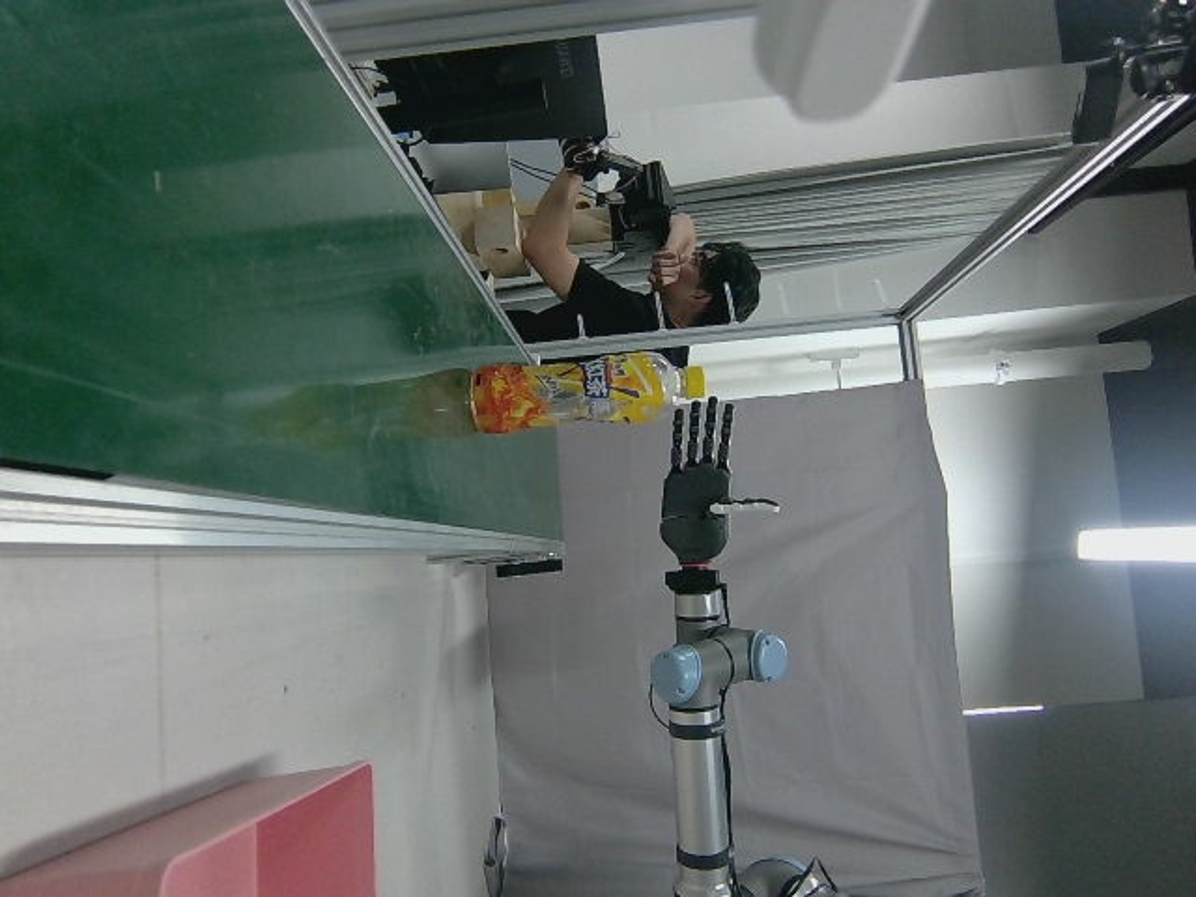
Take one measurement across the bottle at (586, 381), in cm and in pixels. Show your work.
Real size ≈ 5.9 cm
Opposite edges: (585, 361), (590, 419)
Size in the image = sqrt((590 - 585)^2 + (419 - 361)^2) = 58 px
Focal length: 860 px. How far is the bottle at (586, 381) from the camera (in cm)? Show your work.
Distance from the camera = focal length * real size / size in the image = 860 * 5.9 / 58 = 87.5 cm
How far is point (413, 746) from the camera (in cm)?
119.0
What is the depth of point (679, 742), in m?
1.254
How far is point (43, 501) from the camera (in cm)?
23.0
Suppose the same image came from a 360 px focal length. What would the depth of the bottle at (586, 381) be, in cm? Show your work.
Distance from the camera = focal length * real size / size in the image = 360 * 5.9 / 58 = 36.6 cm
